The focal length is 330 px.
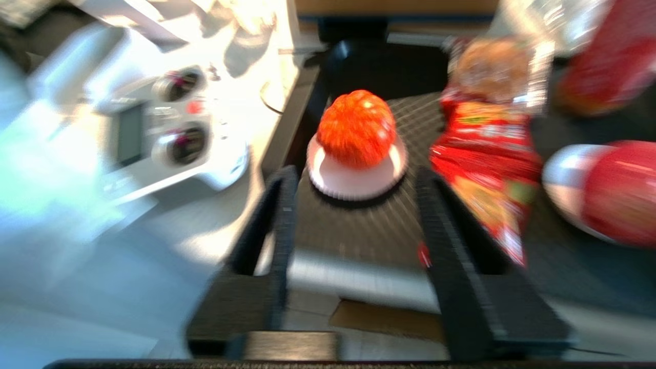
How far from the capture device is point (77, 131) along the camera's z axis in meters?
0.429

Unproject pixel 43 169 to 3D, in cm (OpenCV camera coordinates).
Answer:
(-34.7, -1.7, 40.0)

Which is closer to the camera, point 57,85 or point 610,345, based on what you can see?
point 610,345

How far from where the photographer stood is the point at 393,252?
0.308 m

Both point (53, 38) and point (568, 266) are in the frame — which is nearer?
point (568, 266)

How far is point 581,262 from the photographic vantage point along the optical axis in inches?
11.12

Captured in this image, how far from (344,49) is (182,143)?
10.20 inches

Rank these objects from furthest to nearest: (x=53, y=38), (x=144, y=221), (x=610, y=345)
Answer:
(x=53, y=38) > (x=144, y=221) > (x=610, y=345)

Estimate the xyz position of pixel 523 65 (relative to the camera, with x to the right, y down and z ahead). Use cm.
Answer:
(21.0, -12.8, 35.5)

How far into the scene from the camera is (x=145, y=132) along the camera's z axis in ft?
1.159

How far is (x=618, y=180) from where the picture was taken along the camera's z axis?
252 mm

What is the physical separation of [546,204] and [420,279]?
142 millimetres

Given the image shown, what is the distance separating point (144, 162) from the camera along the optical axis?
0.333 meters

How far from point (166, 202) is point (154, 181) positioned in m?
0.051

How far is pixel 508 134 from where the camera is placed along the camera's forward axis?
1.063ft

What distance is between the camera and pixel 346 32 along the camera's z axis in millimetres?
489

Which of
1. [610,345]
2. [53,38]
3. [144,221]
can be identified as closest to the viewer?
[610,345]

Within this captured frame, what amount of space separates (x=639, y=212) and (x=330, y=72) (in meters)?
0.344

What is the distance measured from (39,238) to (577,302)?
52.0 cm

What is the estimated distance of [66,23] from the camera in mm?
564

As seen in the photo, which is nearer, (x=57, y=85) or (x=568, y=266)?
(x=568, y=266)

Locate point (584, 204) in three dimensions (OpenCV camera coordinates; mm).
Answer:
(214, 17, 275)

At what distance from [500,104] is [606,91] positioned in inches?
3.90
